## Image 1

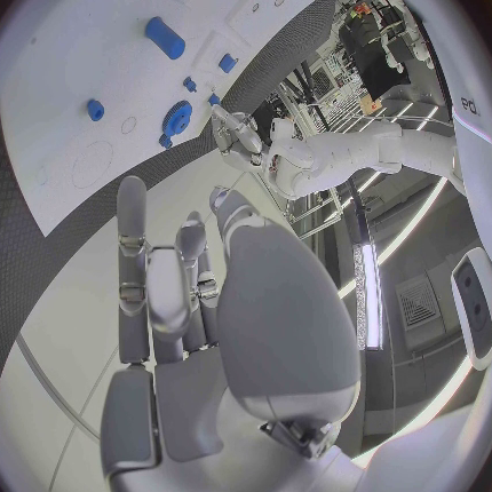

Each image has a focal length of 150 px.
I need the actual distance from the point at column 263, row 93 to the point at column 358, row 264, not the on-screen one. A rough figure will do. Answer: approximately 72cm
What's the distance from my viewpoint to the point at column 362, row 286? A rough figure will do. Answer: approximately 58cm
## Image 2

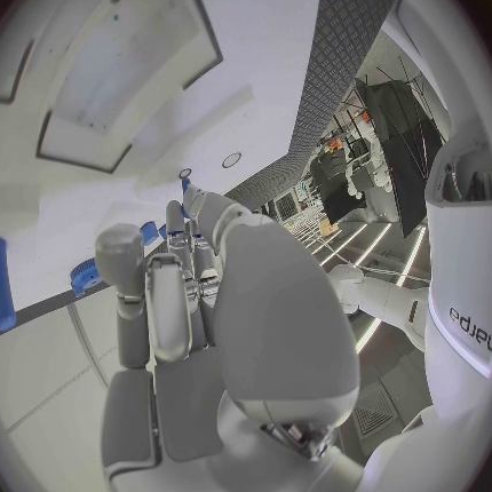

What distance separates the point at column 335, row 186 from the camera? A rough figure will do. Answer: approximately 240cm
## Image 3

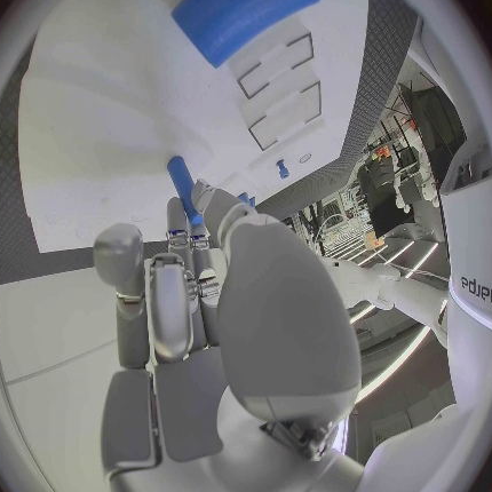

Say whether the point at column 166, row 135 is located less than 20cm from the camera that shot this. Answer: yes
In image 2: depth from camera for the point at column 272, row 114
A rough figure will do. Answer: approximately 12cm
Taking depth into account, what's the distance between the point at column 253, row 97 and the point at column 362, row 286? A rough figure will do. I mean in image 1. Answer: approximately 77cm
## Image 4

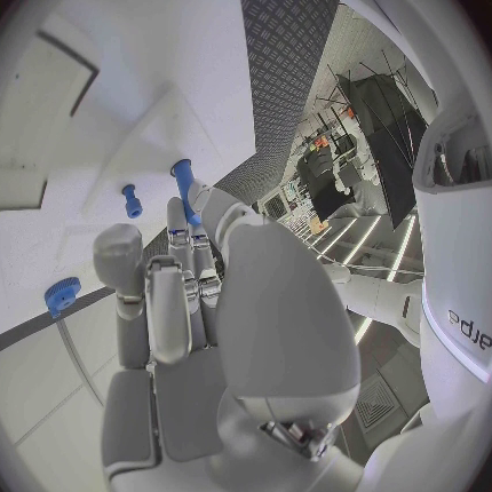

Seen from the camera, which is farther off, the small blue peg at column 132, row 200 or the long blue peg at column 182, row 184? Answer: the long blue peg
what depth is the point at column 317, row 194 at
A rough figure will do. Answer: approximately 250cm
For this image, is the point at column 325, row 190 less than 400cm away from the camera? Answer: yes
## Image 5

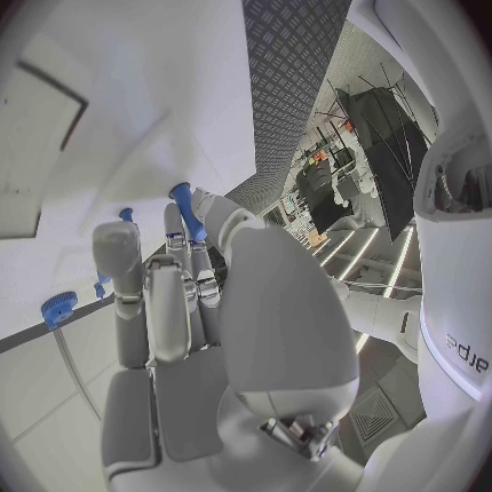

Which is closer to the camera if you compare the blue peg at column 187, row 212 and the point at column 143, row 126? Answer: the point at column 143, row 126
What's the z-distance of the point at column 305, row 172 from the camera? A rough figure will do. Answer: approximately 166cm
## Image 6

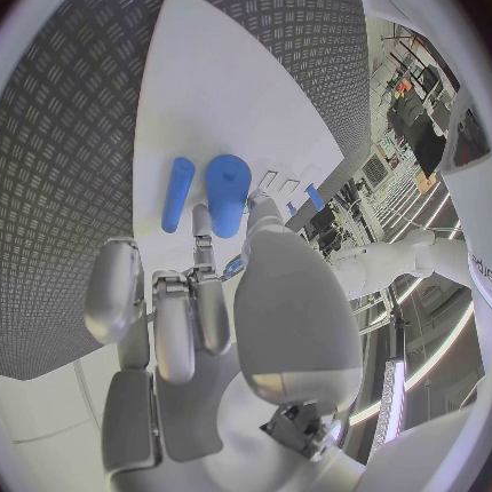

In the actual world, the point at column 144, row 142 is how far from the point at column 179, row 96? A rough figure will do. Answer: approximately 3cm
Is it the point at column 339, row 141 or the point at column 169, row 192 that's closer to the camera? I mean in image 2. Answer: the point at column 169, row 192
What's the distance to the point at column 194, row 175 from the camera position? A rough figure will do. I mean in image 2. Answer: approximately 14cm
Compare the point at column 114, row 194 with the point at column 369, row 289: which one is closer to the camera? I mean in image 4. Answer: the point at column 114, row 194
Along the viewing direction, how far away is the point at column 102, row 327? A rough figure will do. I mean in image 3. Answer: approximately 66cm
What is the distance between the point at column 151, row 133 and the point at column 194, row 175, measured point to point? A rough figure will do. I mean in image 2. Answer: approximately 7cm
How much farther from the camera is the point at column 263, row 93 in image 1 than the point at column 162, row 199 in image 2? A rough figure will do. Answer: 36cm
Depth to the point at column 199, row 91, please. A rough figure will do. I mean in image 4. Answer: approximately 8cm
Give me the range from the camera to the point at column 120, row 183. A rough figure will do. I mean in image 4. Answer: approximately 9cm
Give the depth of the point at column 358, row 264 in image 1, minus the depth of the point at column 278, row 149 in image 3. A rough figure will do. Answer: 44cm
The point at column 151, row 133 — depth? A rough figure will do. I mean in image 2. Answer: approximately 7cm
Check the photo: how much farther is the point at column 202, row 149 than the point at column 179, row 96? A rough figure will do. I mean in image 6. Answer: approximately 3cm
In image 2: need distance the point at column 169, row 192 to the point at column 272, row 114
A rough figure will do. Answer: approximately 11cm
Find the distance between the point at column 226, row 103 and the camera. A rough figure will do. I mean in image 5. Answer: approximately 8cm
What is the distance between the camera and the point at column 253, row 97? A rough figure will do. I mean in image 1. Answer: approximately 47cm
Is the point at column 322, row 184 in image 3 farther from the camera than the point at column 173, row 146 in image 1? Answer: yes
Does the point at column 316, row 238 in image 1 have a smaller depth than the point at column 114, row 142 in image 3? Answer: no
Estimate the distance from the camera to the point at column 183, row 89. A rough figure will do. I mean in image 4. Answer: approximately 7cm
